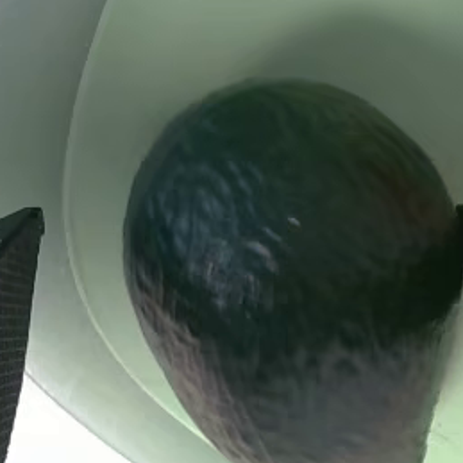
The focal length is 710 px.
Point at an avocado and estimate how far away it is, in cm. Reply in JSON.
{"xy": [295, 270], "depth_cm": 10.4}
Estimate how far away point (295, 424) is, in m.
0.11
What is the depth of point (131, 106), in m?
0.16
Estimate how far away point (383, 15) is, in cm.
14.6
